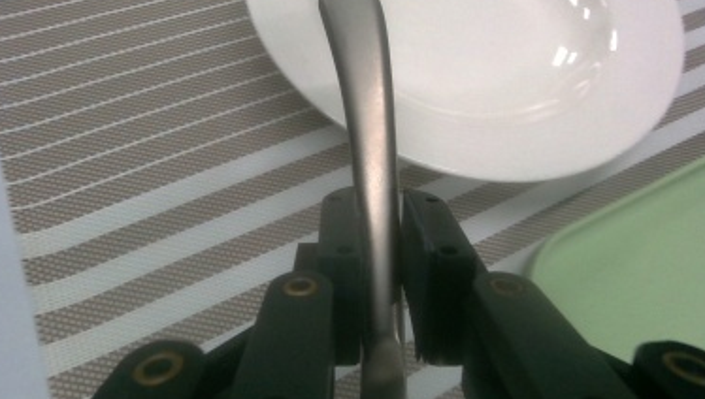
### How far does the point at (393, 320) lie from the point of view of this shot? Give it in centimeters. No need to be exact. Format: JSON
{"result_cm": 9}

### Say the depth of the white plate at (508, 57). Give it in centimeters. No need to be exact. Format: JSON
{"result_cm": 22}

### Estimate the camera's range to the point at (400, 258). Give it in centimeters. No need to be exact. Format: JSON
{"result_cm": 9}

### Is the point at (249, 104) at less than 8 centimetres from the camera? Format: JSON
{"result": false}

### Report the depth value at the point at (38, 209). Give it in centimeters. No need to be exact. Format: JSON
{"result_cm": 16}

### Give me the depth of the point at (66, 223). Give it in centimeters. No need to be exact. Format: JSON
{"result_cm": 16}

